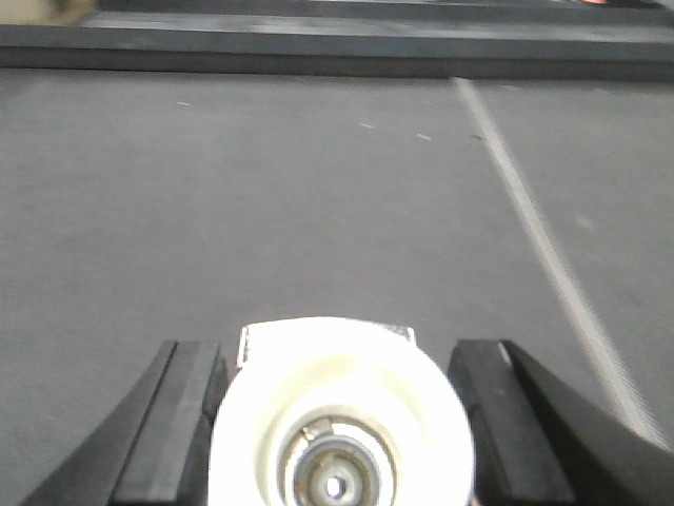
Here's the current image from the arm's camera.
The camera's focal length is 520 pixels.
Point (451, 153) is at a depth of 0.810 m.
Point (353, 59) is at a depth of 0.971 m.
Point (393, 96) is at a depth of 0.940 m.
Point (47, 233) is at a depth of 0.630 m.
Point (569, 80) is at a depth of 1.024 m.
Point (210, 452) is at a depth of 0.090 m.
